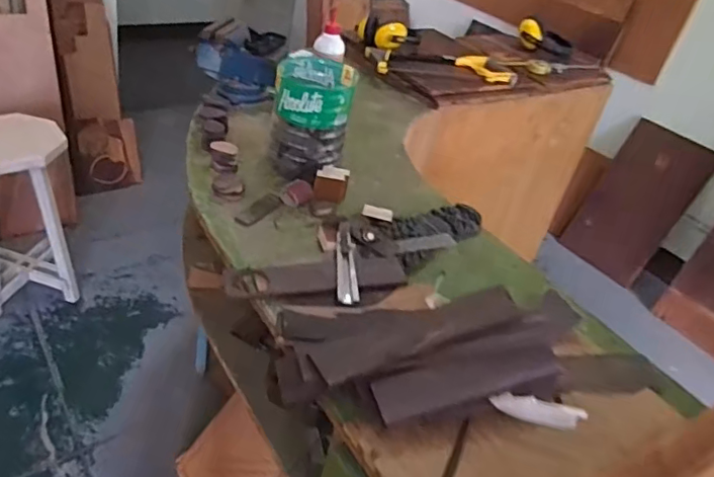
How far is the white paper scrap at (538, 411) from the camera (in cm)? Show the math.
Edge pixels: (489, 398), (581, 421)
Physical span across the line of sight: about 10.7 cm
Span in pixels = sqrt((581 - 489)^2 + (421 - 398)^2) = 95 px
Focal length: about 570 px
Distance = focal length * physical span / span in pixels = 570 * 10.7 / 95 = 64.2 cm
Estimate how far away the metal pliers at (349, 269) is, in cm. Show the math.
Edge pixels: (346, 221), (348, 306)
Physical span across the line of sight: about 12.5 cm
Span in pixels = sqrt((348 - 346)^2 + (306 - 221)^2) = 85 px
Distance = focal length * physical span / span in pixels = 570 * 12.5 / 85 = 83.8 cm
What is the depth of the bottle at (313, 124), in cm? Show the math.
Edge pixels: (316, 54), (288, 180)
Physical span across the line of sight: about 23.8 cm
Span in pixels = sqrt((316 - 288)^2 + (180 - 54)^2) = 129 px
Distance = focal length * physical span / span in pixels = 570 * 23.8 / 129 = 105.2 cm
